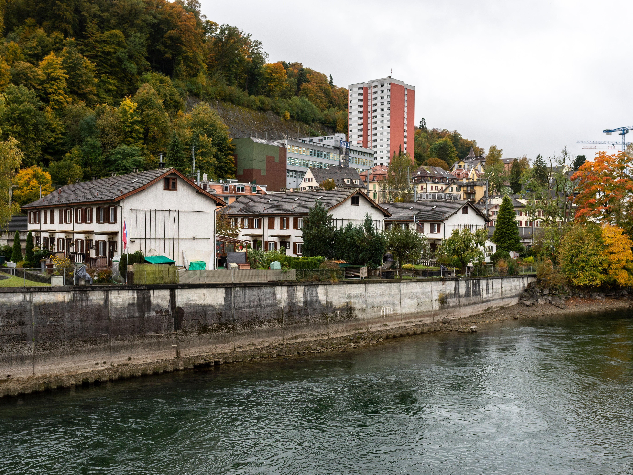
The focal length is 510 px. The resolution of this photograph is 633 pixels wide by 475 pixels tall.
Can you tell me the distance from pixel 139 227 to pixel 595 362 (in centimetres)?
3210

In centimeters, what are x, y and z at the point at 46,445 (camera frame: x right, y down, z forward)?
(-1016, 782, 1909)

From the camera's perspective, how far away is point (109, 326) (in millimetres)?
27192

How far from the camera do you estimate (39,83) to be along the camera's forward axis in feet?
255

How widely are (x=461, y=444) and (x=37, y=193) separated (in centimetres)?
6301

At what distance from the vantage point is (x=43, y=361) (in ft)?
81.8

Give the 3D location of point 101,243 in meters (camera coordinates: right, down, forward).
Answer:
(-16.64, 0.46, 39.44)

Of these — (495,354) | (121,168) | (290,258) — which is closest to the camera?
(495,354)

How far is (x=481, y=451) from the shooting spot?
20.3 meters

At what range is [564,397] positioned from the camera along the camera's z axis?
87.7 ft

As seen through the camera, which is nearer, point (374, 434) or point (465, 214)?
point (374, 434)

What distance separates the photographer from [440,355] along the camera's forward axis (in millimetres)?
34754

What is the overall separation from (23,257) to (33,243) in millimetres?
4743

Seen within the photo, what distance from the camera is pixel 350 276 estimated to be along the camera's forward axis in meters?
42.5

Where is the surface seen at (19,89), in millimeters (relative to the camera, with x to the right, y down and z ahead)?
(-42194, -20993, 71940)

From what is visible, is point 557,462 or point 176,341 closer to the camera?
point 557,462

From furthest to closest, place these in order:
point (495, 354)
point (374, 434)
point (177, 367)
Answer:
point (495, 354) → point (177, 367) → point (374, 434)

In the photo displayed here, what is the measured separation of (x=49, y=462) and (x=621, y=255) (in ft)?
190

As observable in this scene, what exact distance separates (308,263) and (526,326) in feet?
68.7

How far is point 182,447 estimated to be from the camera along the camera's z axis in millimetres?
19672

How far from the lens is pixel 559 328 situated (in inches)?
1774

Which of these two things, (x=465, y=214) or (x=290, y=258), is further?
(x=465, y=214)

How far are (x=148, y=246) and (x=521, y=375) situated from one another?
26336 millimetres
